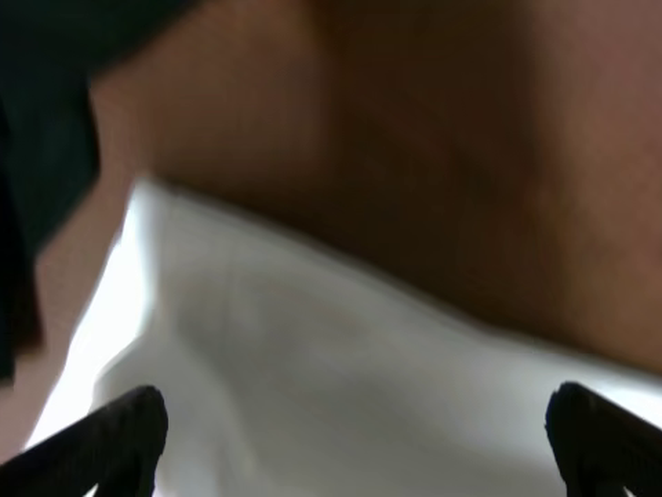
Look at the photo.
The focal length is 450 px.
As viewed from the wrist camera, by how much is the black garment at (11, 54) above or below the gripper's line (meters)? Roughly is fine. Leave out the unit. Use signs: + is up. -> 0.07
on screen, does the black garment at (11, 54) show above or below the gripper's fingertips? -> above
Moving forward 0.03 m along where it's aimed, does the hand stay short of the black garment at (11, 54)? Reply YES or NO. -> YES
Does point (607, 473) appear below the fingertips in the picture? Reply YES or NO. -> YES
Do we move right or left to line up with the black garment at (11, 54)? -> left
